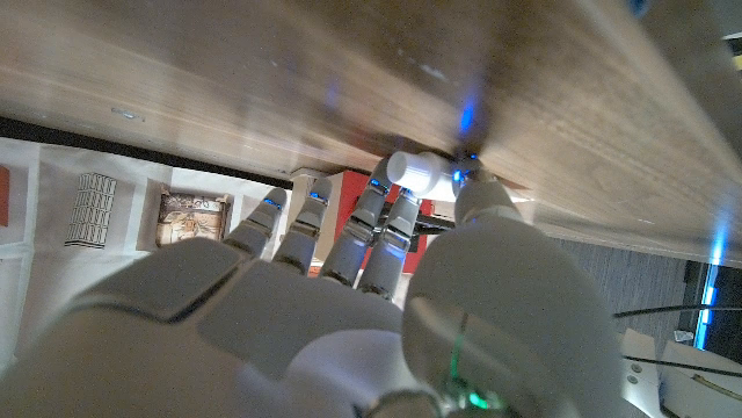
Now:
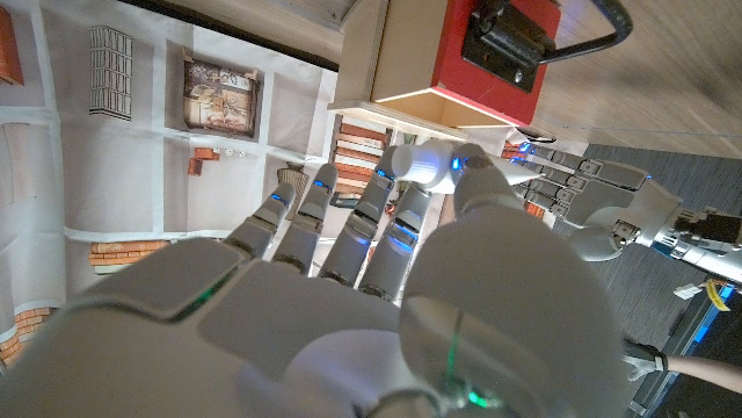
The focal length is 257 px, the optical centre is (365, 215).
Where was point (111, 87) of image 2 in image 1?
[90, 221]
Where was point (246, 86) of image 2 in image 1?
[217, 208]
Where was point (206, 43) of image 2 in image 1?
[183, 179]
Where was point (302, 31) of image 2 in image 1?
[264, 172]
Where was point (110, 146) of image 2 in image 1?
[79, 273]
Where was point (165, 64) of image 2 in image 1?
[143, 198]
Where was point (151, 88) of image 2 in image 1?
[127, 219]
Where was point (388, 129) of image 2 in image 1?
hidden
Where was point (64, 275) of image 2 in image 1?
out of view
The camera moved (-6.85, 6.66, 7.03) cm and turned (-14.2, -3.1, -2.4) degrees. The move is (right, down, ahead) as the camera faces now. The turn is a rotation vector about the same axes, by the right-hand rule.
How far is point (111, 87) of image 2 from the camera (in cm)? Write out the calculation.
Match in image 1: (90, 221)
Lens distortion: small, but non-square pixels can throw off triangulation
Depth ≈ 44.5 cm
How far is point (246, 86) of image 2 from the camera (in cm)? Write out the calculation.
Match in image 1: (217, 208)
Lens distortion: small, but non-square pixels can throw off triangulation
Depth ≈ 53.5 cm
